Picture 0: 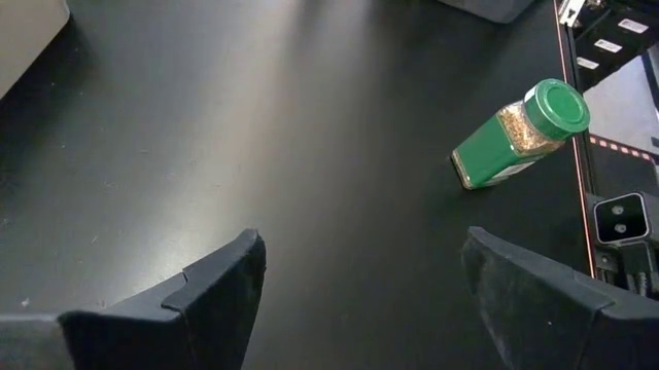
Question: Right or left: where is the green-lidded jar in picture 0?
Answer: right

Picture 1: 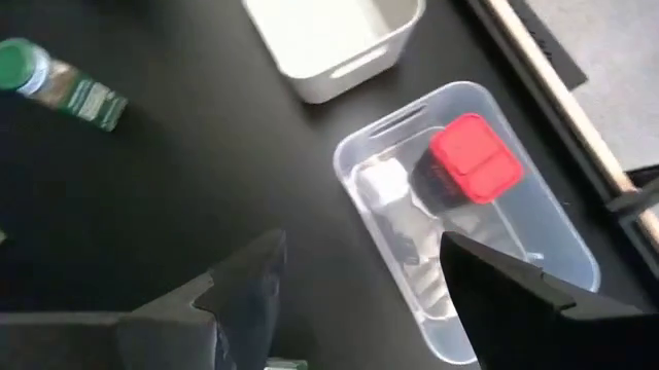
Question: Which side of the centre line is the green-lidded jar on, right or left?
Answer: left

